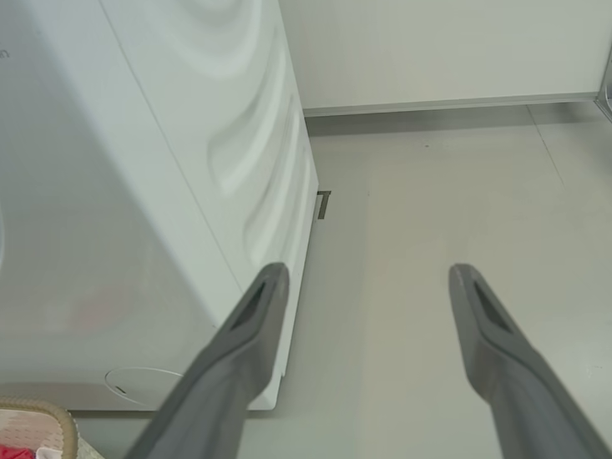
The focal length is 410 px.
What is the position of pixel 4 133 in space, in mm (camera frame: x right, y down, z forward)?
(-164, -51, 241)

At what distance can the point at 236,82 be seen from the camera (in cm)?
43.8

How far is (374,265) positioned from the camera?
0.669m

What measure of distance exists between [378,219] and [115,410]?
1.643ft

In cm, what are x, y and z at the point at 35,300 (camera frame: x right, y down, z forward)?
(-22.2, 5.9, 35.0)

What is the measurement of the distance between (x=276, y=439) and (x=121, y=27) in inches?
17.24

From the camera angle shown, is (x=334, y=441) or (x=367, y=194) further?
(x=367, y=194)

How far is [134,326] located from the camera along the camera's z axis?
1.201ft

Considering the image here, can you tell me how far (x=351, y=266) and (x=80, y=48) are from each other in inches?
20.00

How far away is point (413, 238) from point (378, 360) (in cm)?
24.6

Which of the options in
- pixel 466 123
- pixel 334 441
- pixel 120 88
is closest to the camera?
pixel 120 88

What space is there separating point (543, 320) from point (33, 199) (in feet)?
1.896

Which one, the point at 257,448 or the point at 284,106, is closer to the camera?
the point at 257,448

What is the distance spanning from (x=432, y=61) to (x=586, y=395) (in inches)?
25.44

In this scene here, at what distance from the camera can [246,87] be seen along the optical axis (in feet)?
1.540

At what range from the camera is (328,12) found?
30.74 inches

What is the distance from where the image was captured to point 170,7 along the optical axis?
0.316m

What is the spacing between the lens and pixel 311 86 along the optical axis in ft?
2.875

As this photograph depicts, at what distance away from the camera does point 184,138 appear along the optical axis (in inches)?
12.62

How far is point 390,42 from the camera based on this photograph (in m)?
0.799

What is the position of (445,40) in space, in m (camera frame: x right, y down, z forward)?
(0.259, -0.357, 0.781)

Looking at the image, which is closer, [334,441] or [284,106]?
[334,441]

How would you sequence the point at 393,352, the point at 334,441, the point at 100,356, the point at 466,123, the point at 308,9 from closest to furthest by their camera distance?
the point at 100,356 → the point at 334,441 → the point at 393,352 → the point at 308,9 → the point at 466,123
